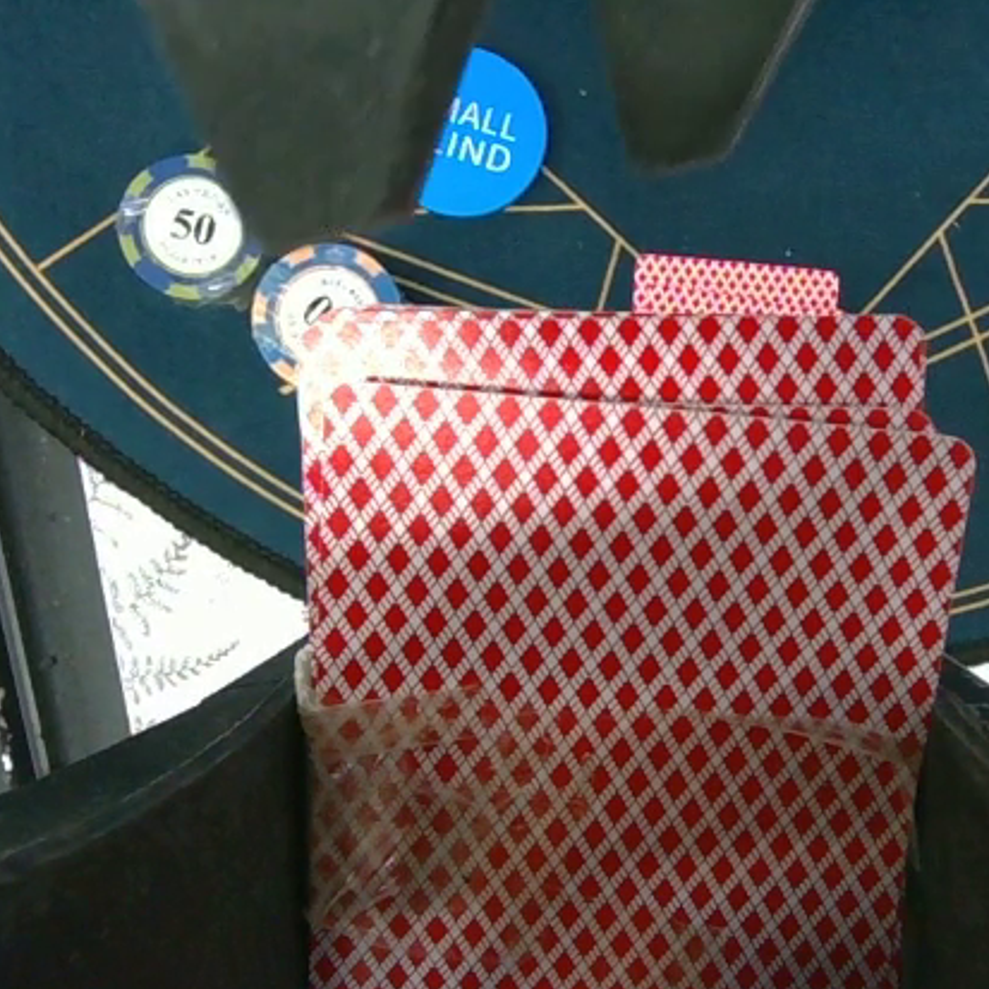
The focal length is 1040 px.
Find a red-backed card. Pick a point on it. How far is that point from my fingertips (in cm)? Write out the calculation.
Where the fingertips would meet: pixel (610, 632), depth ≈ 14.9 cm
Red-backed card: pixel (678, 283), depth ≈ 31.5 cm
Ahead = object depth - fingertip depth = 31.5 - 14.9 = 16.6 cm
Right of the fingertips ≈ 2.0 cm
Down from the fingertips ≈ -8.5 cm
Straight-line distance = √(ahead² + right² + down²) = √(16.6² + 2.0² + (-8.5)²) = 18.8 cm
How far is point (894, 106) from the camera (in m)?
0.319
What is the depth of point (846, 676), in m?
0.106
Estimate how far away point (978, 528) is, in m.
0.325
